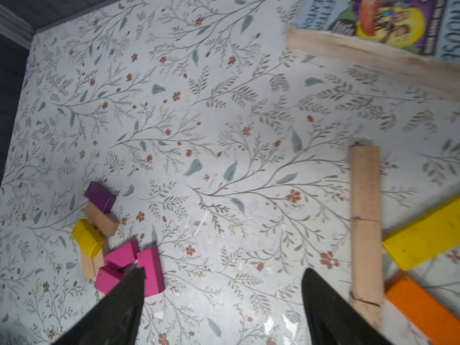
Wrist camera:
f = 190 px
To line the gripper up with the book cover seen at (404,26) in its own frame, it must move 12 cm up.
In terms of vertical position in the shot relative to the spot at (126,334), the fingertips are further up.
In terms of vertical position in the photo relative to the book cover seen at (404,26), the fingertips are further down.
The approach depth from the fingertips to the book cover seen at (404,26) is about 18 cm.
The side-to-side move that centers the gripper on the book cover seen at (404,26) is 19 cm to the right.
